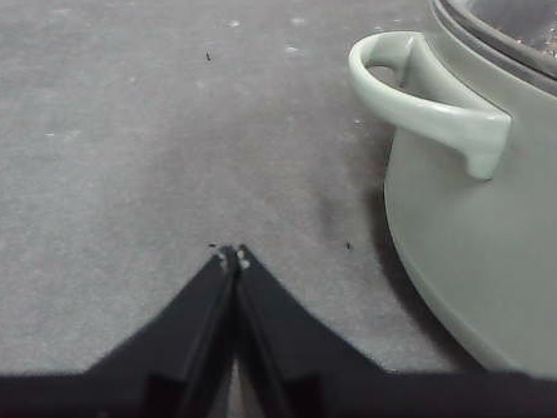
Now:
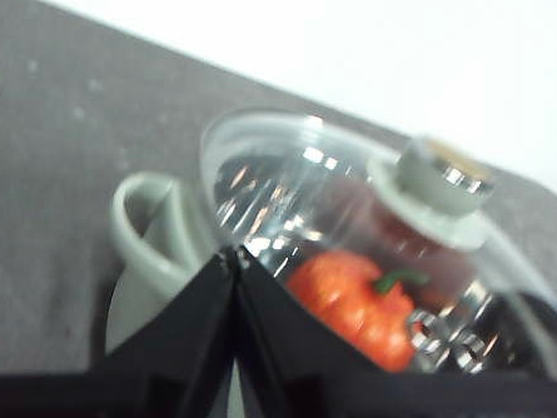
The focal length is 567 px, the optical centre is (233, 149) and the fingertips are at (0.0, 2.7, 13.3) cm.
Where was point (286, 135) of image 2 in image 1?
out of view
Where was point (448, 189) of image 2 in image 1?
out of view
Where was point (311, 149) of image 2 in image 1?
out of view
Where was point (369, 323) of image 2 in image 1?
out of view
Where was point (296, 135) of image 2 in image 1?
out of view
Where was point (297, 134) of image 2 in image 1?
out of view
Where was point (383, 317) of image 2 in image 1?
out of view
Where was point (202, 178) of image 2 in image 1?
[453, 10]
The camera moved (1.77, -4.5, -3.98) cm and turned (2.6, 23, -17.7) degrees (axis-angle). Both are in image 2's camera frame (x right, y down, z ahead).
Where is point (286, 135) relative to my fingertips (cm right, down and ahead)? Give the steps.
Same point in image 1: out of view, so can't triangulate
Estimated depth ≈ 38.1 cm
Right of the camera = (x - centre x) * depth / focal length = (286 - 233) * 38.1 / 567 = 3.6 cm
Down from the camera = (y - centre y) * depth / focal length = (135 - 149) * 38.1 / 567 = -0.9 cm
From the fingertips = (right, down, depth) - fingertips = (3.6, -0.9, 38.1) - (0.0, 2.7, 13.3) = (3.6, -3.6, 24.8) cm
Between the fingers? no
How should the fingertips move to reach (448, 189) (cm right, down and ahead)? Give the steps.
Same point in image 1: out of view, so can't triangulate
Estimated depth ≈ 26.9 cm
Right of the camera = (x - centre x) * depth / focal length = (448 - 233) * 26.9 / 567 = 10.2 cm
Down from the camera = (y - centre y) * depth / focal length = (189 - 149) * 26.9 / 567 = 1.9 cm
From the fingertips = (right, down, depth) - fingertips = (10.2, 1.9, 26.9) - (0.0, 2.7, 13.3) = (10.2, -0.8, 13.6) cm
Between the fingers? no
